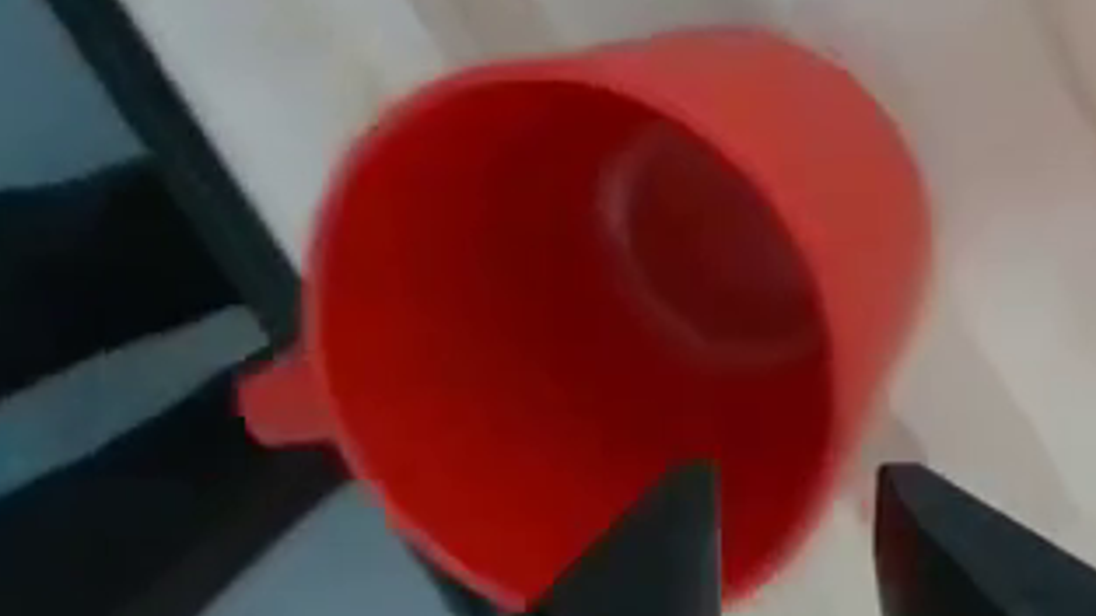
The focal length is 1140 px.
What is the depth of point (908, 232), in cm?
21.0
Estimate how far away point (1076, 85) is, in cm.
21.4
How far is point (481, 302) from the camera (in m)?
0.204
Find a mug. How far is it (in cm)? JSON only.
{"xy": [621, 299], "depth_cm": 24.7}
